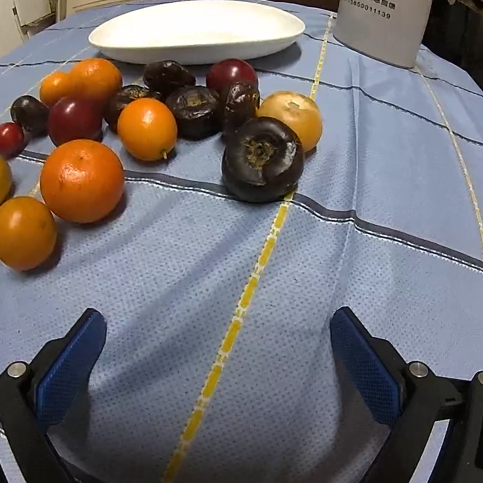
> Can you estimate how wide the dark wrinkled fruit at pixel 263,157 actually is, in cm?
~4.1 centimetres
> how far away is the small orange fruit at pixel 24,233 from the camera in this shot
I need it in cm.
~10.6 centimetres
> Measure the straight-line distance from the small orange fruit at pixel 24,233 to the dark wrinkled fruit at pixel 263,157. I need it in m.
~0.122 metres
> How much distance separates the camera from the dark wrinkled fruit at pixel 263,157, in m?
~0.137 metres
